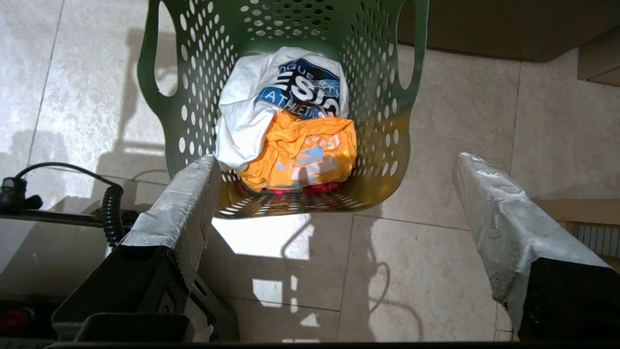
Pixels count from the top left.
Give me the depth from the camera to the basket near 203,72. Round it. 45 cm.
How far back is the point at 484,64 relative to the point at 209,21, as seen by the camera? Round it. 21 cm.
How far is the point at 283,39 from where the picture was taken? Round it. 64 cm.
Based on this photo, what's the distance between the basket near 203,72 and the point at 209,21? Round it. 9 cm.
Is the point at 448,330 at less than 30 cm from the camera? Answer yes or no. No.
